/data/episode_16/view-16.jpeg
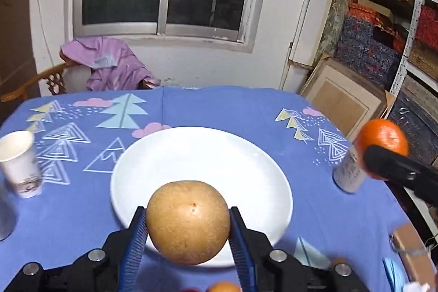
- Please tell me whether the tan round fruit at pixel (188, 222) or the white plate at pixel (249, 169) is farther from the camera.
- The white plate
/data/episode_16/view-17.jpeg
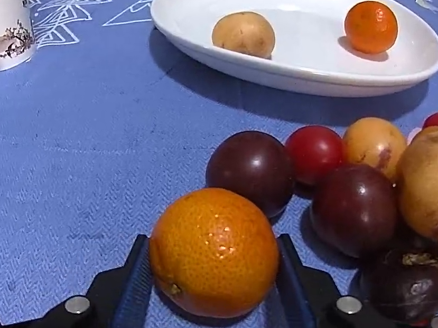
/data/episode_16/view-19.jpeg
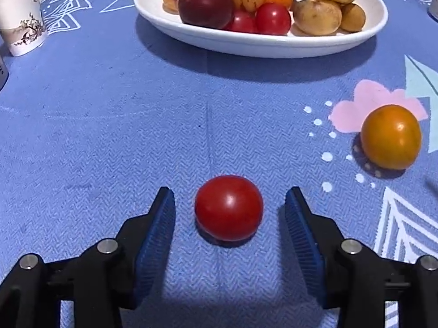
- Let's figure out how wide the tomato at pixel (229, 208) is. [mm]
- 30 mm
